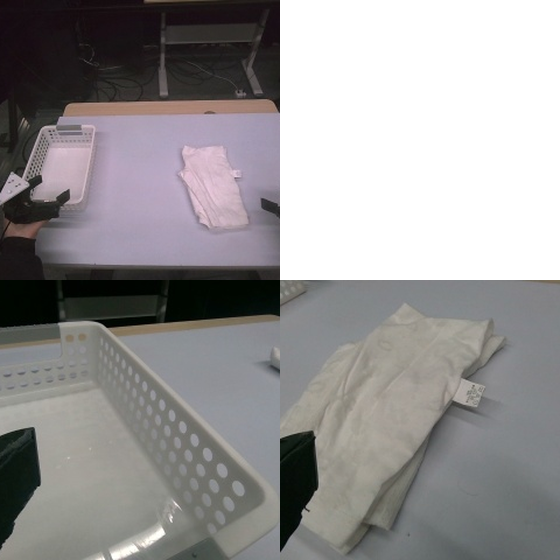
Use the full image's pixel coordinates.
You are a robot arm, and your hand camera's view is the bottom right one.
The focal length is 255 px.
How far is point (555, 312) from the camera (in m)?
0.299
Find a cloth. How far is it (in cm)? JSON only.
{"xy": [383, 425], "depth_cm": 20.7}
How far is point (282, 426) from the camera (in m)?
0.207
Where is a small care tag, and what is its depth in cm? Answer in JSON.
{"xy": [471, 393], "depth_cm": 21.0}
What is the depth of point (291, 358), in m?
0.334
